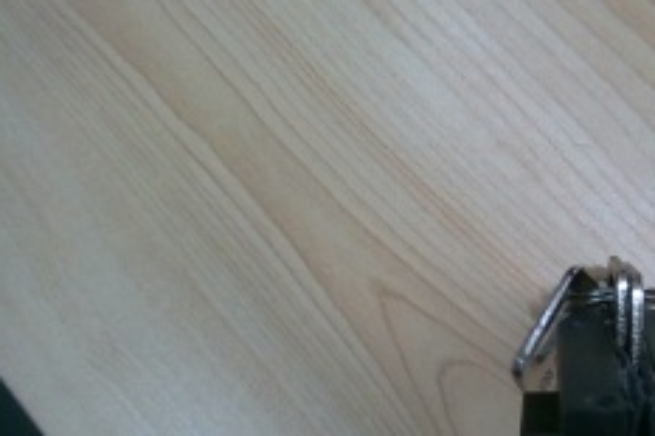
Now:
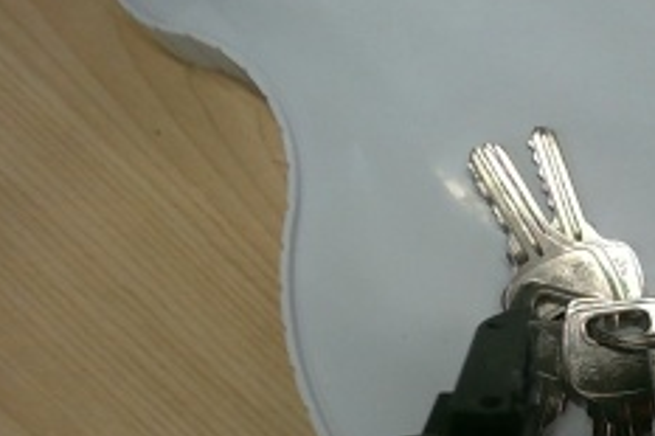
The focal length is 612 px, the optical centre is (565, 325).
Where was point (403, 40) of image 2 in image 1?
out of view
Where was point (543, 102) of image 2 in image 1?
out of view
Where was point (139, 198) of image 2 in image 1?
out of view
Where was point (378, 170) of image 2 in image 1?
out of view
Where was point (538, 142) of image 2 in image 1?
out of view
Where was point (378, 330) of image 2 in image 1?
out of view
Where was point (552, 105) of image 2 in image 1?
out of view
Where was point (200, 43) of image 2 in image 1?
out of view
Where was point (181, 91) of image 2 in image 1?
out of view
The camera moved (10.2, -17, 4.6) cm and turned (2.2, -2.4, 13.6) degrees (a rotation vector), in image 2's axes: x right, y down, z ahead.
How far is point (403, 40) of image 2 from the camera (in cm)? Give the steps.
Match in image 1: out of view, so can't triangulate
Estimated depth ≈ 15.5 cm
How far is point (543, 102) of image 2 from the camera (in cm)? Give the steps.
Match in image 1: out of view, so can't triangulate
Estimated depth ≈ 14.7 cm
